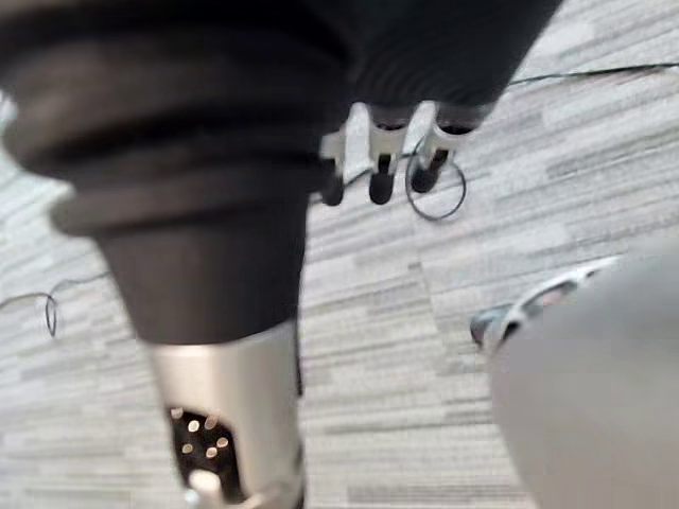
Who's closer to the camera, the spot at <602, 414> or the spot at <84, 453>?
The spot at <602, 414> is closer.
Who's closer to the camera, the spot at <582, 423> or the spot at <275, 347>?
The spot at <275, 347> is closer.
Who's closer to the camera, the spot at <558, 382> or the spot at <390, 455>?
The spot at <558, 382> is closer.
The spot at <315, 381> closer than 400 mm to the lens?
no
